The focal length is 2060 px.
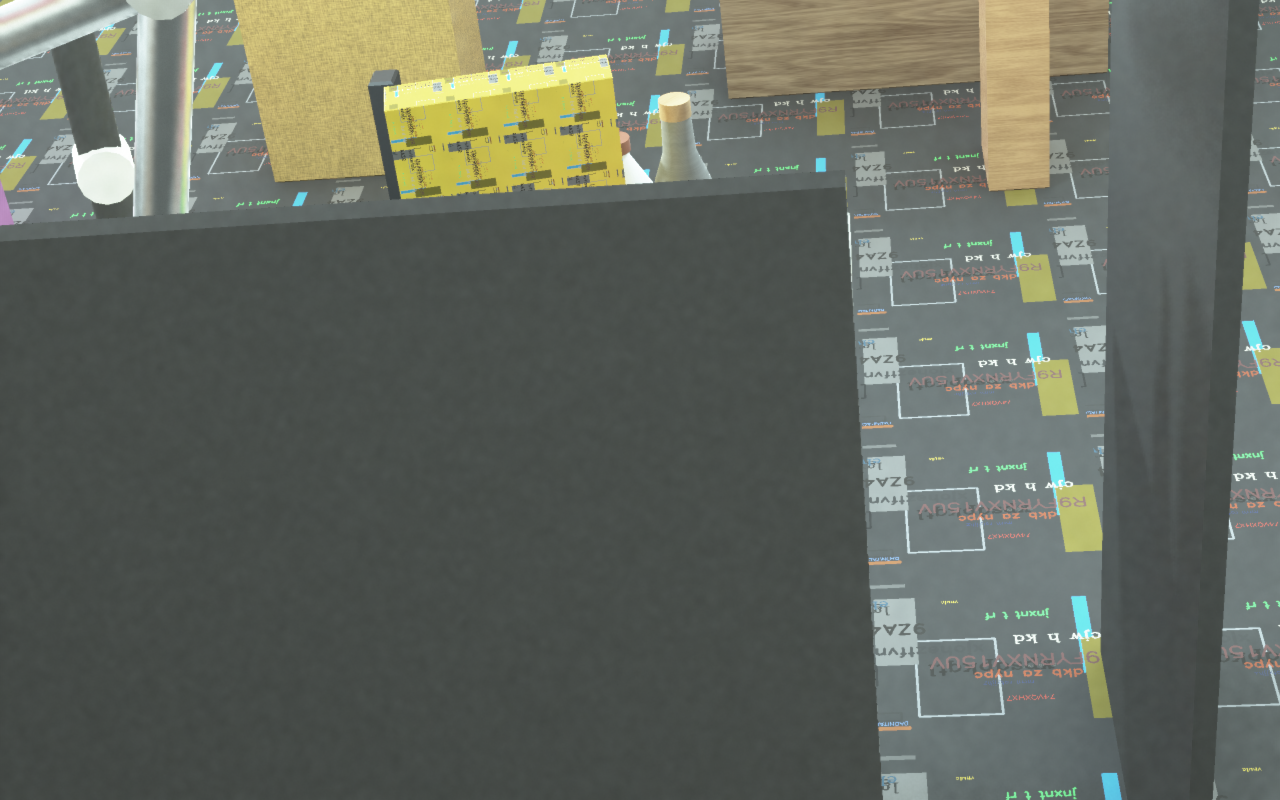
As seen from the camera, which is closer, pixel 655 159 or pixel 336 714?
pixel 336 714

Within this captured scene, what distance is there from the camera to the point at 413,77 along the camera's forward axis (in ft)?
12.14

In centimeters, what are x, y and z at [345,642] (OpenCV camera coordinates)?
(-18.8, 15.4, 130.9)

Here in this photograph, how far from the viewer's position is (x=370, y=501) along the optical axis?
124.6cm

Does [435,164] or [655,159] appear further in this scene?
[655,159]

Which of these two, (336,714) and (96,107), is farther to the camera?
(96,107)

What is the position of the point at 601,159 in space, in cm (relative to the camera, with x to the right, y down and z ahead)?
(-3.5, -21.8, 186.0)

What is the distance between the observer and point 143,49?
1.63 meters

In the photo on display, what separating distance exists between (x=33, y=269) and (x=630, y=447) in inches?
14.06

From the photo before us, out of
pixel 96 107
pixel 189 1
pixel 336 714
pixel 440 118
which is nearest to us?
pixel 336 714

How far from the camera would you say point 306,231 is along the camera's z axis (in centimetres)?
114.5

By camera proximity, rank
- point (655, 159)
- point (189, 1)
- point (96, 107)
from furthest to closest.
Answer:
point (655, 159) → point (96, 107) → point (189, 1)

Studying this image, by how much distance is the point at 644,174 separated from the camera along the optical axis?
1.99m

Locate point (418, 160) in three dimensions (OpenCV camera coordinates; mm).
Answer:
(-198, -214, 1841)

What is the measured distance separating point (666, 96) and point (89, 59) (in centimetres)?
54.3

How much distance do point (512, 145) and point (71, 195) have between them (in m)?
2.27

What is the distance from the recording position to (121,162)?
1.98m

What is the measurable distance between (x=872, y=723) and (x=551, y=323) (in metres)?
0.35

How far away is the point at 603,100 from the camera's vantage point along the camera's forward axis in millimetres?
1830

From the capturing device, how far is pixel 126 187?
6.533 ft

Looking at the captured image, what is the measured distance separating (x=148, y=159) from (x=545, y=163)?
36.2 centimetres

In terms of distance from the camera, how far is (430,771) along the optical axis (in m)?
1.36

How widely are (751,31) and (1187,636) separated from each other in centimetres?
229.8
